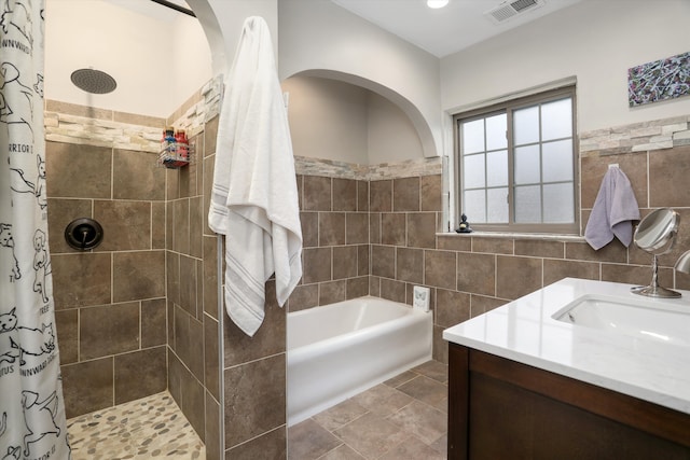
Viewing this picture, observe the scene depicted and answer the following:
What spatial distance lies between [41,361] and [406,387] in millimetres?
2099

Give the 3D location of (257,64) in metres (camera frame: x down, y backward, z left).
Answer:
(-0.68, -1.35, 0.36)

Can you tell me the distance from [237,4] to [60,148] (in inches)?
55.0

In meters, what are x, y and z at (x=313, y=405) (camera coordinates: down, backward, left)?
(1.11, -2.08, 0.20)

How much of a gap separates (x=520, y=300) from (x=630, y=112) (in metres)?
1.51

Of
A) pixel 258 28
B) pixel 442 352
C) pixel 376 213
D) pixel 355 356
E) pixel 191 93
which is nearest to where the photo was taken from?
pixel 258 28

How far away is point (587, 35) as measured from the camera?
207 centimetres

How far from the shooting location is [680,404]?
0.57m

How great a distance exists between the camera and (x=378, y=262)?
130 inches

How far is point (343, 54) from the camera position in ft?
6.97

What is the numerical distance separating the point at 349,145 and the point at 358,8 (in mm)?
1279

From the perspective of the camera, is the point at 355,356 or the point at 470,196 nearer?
the point at 355,356

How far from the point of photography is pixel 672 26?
1.78m

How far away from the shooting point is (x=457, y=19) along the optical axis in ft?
7.45

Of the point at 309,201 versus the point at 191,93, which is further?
the point at 309,201

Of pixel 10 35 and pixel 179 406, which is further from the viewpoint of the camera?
pixel 179 406

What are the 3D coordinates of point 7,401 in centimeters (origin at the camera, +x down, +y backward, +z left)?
(45, -87, 89)

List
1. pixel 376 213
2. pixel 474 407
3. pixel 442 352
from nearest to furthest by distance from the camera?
pixel 474 407
pixel 442 352
pixel 376 213

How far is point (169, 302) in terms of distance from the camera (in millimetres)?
2248

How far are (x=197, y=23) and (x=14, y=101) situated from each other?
4.37 ft

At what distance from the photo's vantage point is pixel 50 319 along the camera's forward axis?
3.28 feet

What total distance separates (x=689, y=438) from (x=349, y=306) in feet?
8.71

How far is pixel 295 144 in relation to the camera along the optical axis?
2869 millimetres
